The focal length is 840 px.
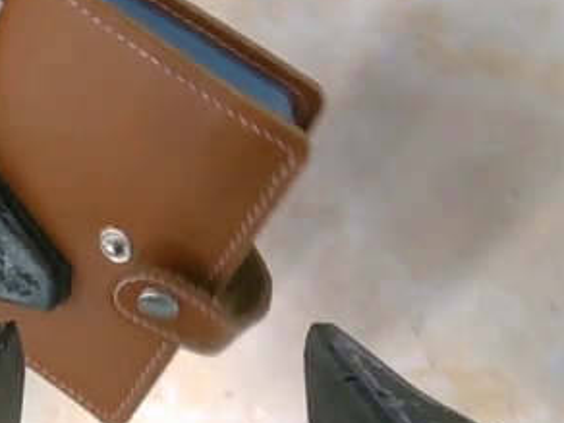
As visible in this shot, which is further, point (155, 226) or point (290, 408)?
point (290, 408)

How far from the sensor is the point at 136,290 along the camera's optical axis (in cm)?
19.1

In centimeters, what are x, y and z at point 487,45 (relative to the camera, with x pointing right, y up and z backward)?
(6.3, 5.2, -27.0)

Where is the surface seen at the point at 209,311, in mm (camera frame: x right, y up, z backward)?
(-17, -23, -187)

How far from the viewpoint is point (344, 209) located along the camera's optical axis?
288 millimetres

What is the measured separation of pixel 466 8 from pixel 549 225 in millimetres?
74

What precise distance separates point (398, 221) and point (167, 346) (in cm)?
10.4

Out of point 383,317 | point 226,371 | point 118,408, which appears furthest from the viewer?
point 226,371

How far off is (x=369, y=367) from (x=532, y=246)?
0.487ft

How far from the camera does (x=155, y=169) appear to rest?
179mm

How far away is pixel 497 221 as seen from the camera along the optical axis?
261mm

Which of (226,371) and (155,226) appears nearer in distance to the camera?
(155,226)

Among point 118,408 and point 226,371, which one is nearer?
point 118,408

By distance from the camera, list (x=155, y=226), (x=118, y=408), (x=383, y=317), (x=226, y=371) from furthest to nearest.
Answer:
(x=226, y=371) > (x=383, y=317) > (x=118, y=408) > (x=155, y=226)

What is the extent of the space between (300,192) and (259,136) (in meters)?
0.130

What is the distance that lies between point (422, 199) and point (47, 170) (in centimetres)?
13.0

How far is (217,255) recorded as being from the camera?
7.22 inches

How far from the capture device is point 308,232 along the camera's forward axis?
0.293 metres

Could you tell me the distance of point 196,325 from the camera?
190mm

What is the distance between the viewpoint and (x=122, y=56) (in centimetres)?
16.9

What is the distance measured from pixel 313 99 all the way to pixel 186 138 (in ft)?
0.100

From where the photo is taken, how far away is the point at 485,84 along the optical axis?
0.269 m

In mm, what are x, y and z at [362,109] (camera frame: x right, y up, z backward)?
(26, 35, -289)
